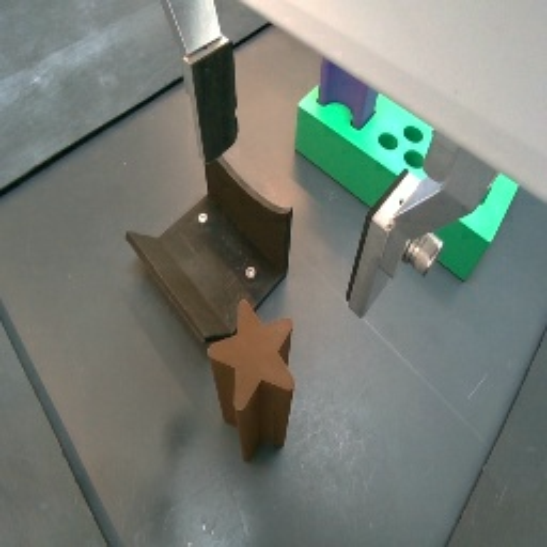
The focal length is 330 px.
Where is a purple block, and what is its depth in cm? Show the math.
Location: (342, 92)
Edge pixels: (322, 80), (373, 114)
Size in pixels = √((373 - 322)² + (114 - 80)²) = 61 px
Physical size ≈ 6.5 cm
Depth = focal length × physical size / size in pixels = 330 × 6.5 / 61 = 35.2 cm
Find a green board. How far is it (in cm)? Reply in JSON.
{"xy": [342, 148], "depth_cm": 37.4}
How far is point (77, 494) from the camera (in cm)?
24.3
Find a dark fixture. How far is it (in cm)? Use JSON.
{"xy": [216, 246], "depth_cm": 35.1}
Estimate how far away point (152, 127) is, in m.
0.446
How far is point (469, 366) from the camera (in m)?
0.304
